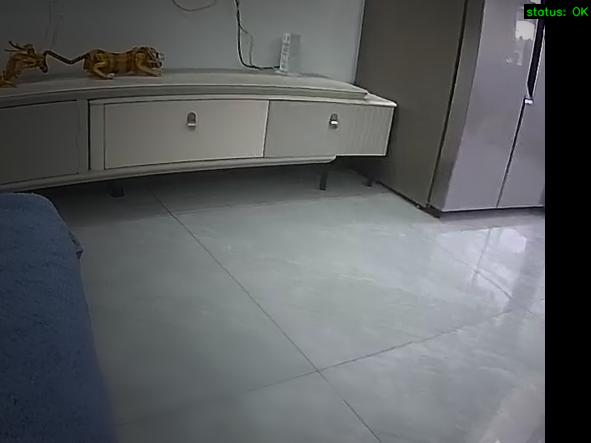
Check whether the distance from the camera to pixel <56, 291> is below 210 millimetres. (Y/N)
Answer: N
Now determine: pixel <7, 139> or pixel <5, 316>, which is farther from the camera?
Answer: pixel <7, 139>
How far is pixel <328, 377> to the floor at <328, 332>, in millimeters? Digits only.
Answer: 157
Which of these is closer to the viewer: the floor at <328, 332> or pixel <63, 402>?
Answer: pixel <63, 402>
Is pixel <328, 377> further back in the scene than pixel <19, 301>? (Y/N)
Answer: Y
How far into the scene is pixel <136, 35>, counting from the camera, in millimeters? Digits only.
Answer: 1655
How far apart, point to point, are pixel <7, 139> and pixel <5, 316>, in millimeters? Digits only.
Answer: 1205
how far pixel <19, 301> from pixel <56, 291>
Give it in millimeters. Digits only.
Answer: 27
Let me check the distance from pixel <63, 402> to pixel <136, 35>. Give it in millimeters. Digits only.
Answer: 1642
